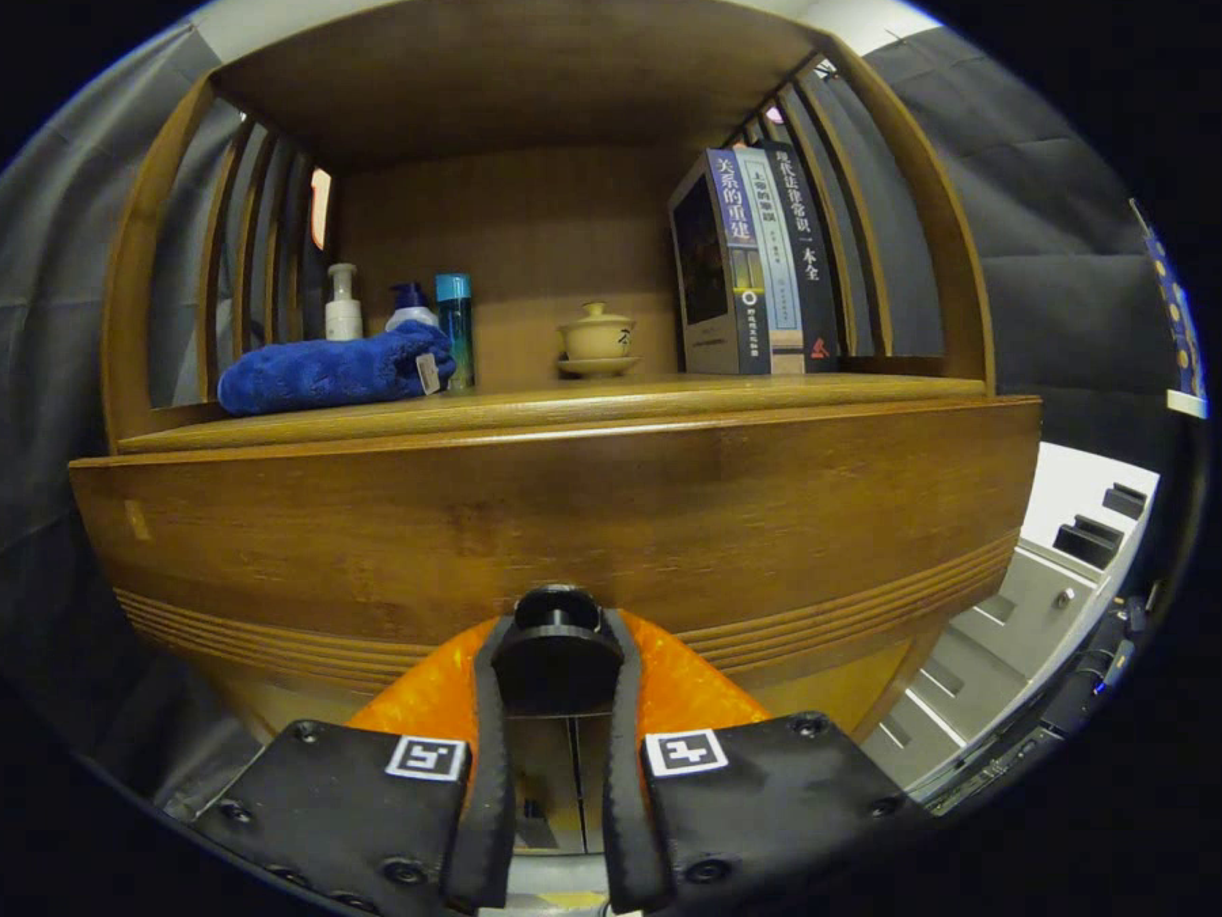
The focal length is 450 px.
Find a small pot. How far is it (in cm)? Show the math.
Pixel: (598, 337)
Endpoints: (560, 332), (632, 329)
Apparent span = sqrt((632 - 560)**2 + (332 - 329)**2) = 72 px
Real span ~ 7.9 cm
Distance = focal length * real span / apparent span = 450 * 7.9 / 72 = 49.4 cm
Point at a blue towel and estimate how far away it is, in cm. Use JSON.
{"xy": [321, 371], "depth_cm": 30.9}
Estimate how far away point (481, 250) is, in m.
0.527
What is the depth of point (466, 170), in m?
0.505
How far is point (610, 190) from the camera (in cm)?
50.7
